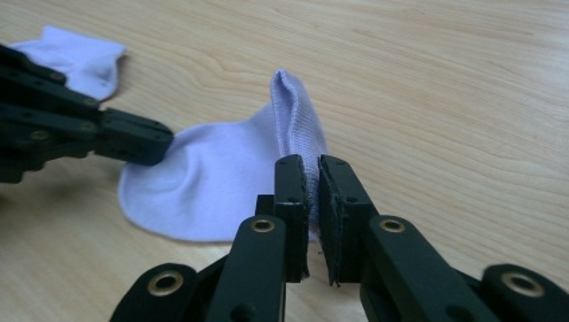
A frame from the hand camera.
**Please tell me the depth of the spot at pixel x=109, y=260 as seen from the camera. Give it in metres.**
Roughly 0.154 metres.

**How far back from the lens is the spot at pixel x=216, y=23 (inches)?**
Roughly 11.8 inches.

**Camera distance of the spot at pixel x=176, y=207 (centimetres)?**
Roughly 16.7 centimetres.

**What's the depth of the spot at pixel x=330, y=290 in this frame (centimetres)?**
Roughly 13.7 centimetres.

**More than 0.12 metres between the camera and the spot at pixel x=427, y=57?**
Yes.

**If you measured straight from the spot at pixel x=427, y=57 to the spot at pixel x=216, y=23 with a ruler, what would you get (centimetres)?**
Roughly 20.5 centimetres.

